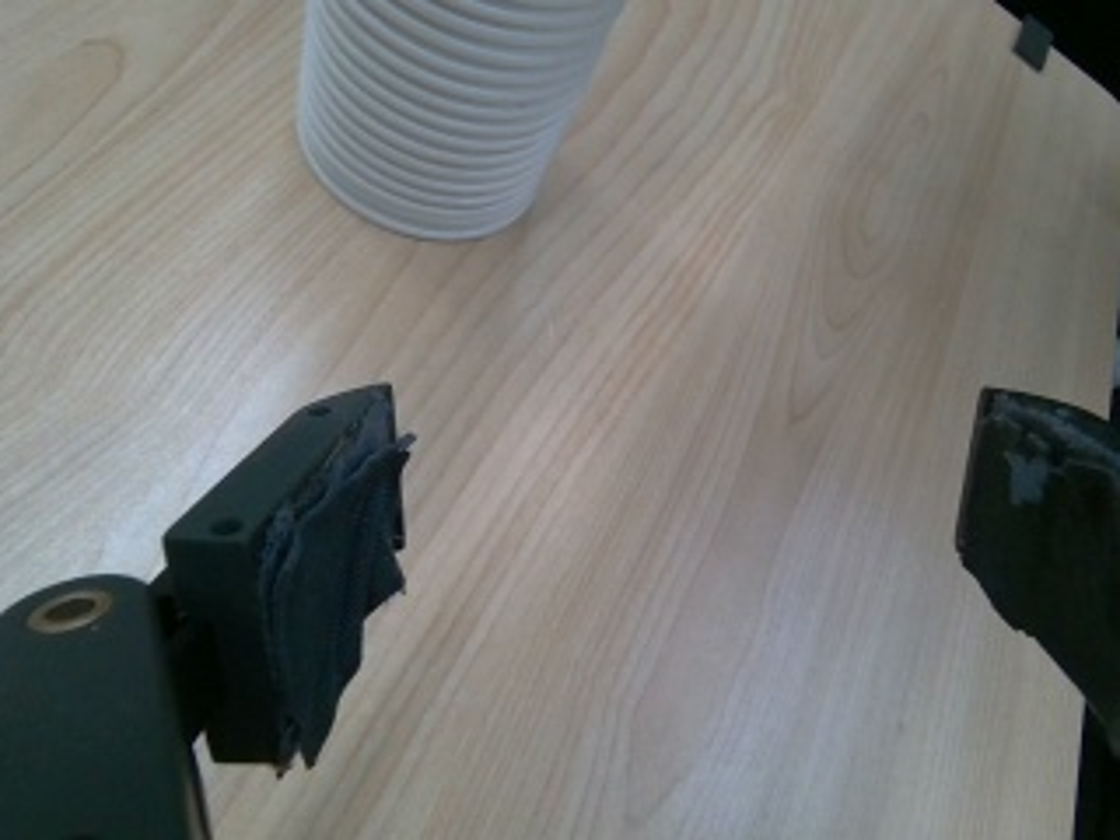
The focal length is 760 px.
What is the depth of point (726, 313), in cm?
25.2
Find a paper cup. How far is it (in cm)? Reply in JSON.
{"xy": [442, 78], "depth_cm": 17.0}
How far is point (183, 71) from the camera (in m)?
0.211
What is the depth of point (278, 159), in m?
0.210
